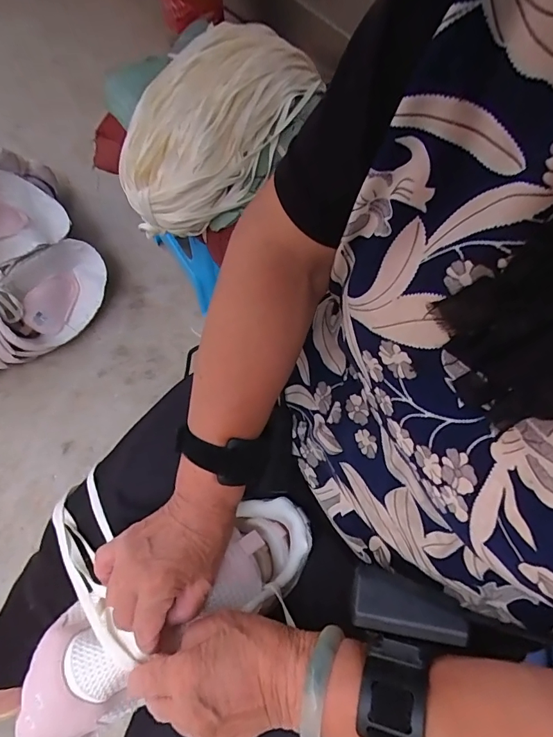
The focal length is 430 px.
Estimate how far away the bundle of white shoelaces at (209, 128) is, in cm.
63.6
